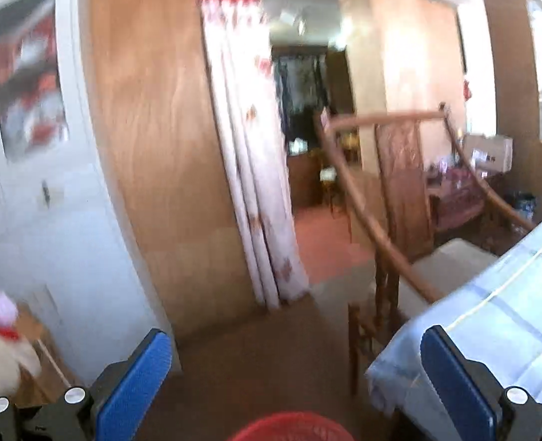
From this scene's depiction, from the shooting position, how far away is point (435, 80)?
1945 millimetres

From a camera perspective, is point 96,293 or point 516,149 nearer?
point 96,293

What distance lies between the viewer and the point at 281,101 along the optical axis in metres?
3.71

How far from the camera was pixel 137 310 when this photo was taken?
3.601ft

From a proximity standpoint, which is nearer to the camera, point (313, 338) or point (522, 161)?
point (313, 338)

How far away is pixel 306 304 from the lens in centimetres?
162.4

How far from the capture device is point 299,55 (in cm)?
360.9

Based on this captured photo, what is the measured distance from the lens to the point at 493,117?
1981 mm

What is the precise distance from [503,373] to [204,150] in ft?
4.73

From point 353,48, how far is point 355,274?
1.56m

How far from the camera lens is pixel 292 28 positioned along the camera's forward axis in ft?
9.70

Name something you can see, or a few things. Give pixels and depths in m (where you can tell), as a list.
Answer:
- wooden chair (401, 224): 0.872 m
- white cabinet (21, 174)

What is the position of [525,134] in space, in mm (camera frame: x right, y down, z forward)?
(1983, -741, 1746)

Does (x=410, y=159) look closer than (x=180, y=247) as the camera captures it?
Yes

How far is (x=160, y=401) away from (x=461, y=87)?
118.69 inches

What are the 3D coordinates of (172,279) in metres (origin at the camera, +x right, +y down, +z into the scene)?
(-0.521, 0.301, 1.534)

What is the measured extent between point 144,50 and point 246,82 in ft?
1.73

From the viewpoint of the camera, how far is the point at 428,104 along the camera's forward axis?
77.87 inches
